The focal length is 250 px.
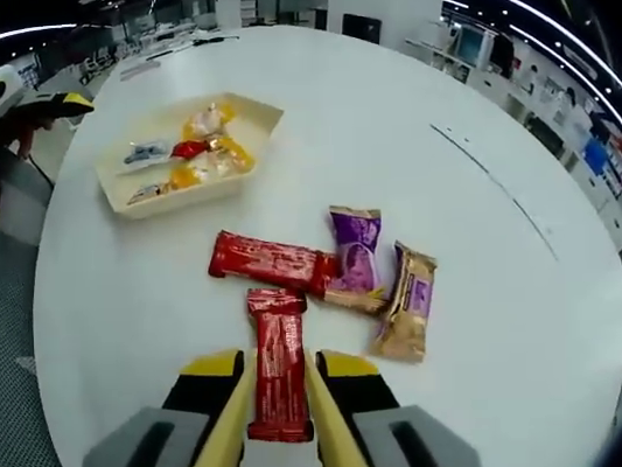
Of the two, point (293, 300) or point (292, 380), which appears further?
point (293, 300)

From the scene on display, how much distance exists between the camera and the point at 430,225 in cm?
20.9

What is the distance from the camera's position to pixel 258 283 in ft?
0.53

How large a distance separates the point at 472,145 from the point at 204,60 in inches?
27.81

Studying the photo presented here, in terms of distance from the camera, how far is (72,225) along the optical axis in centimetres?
17.2

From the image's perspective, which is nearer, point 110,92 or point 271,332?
point 271,332

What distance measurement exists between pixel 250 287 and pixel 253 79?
0.42m

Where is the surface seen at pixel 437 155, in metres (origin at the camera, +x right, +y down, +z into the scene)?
(0.170, -0.103, 0.287)

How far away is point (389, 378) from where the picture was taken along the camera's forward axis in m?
0.13

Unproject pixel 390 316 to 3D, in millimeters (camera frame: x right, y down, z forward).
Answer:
(50, 50, 140)

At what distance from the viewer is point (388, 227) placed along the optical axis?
0.20 meters

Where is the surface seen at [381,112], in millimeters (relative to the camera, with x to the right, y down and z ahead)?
(114, -189, 343)

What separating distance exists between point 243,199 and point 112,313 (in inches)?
5.73

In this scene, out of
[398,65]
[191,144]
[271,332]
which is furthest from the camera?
[398,65]

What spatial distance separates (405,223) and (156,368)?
0.731ft

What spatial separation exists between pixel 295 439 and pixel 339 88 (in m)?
0.48

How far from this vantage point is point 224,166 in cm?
20.7

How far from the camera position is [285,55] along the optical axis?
54.8 centimetres

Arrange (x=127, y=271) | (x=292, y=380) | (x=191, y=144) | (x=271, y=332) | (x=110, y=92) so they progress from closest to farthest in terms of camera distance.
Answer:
(x=292, y=380), (x=271, y=332), (x=127, y=271), (x=191, y=144), (x=110, y=92)

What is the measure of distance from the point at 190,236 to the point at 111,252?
7.9cm

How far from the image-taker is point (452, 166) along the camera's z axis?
0.28 m

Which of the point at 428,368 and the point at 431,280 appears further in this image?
the point at 431,280

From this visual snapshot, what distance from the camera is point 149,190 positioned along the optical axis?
185 millimetres
